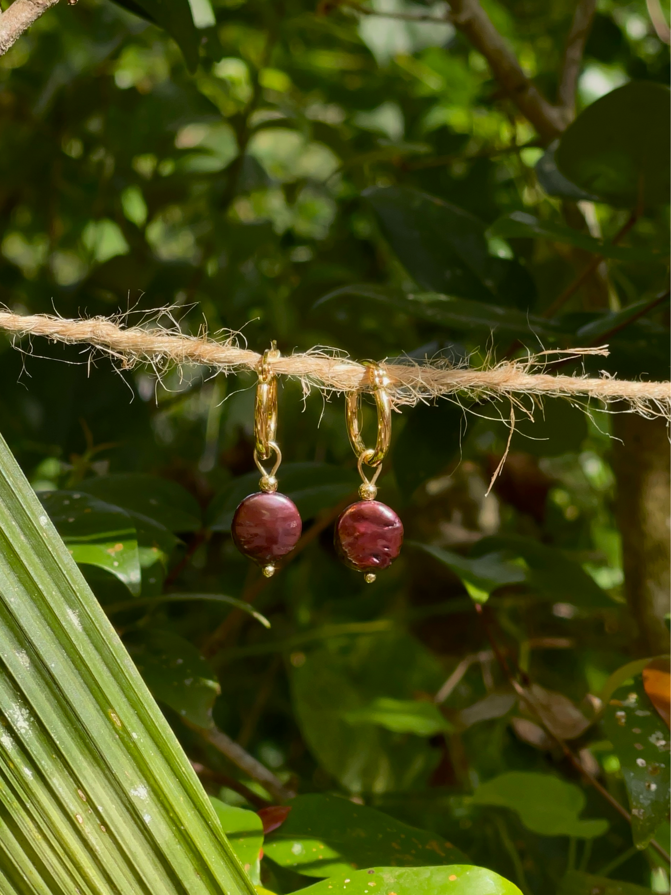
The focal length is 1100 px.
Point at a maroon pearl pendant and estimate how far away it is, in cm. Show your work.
Pixel: (368, 537)
Endpoints: (367, 581), (369, 500)
Apparent span = √((369 − 367)² + (581 − 500)²) = 81 px
Real span ≈ 1.6 cm
Depth = focal length × real span ÷ apparent span = 1100 × 1.6 ÷ 81 = 21.7 cm
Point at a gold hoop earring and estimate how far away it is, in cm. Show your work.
Pixel: (267, 507)
Endpoints: (267, 576), (274, 342)
Apparent span = √((274 − 267)² + (576 − 342)²) = 234 px
Real span ≈ 4.7 cm
Depth = focal length × real span ÷ apparent span = 1100 × 4.7 ÷ 234 = 22.1 cm
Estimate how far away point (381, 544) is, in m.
0.221
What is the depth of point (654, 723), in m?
0.251
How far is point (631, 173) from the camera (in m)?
0.277
